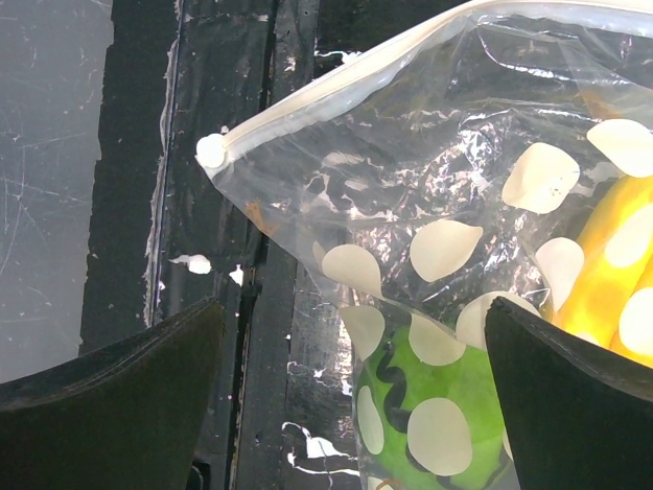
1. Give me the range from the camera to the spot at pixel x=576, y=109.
15.4 cm.
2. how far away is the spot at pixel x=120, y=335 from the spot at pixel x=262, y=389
10.8 cm.
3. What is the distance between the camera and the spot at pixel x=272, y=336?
29.2 cm.
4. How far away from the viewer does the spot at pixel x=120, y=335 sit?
31.9 cm.
